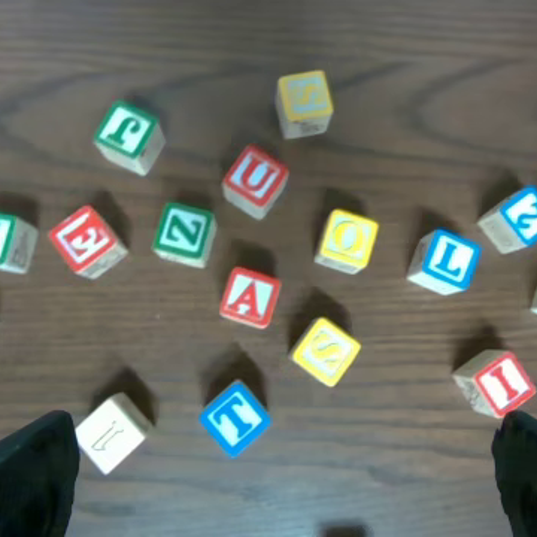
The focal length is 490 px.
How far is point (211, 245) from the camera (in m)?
0.31
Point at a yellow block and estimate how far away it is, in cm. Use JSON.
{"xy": [327, 349], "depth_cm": 28.2}
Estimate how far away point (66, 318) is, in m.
0.30
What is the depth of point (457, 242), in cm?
29.9
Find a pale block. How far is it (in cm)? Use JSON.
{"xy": [115, 427], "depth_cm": 26.6}
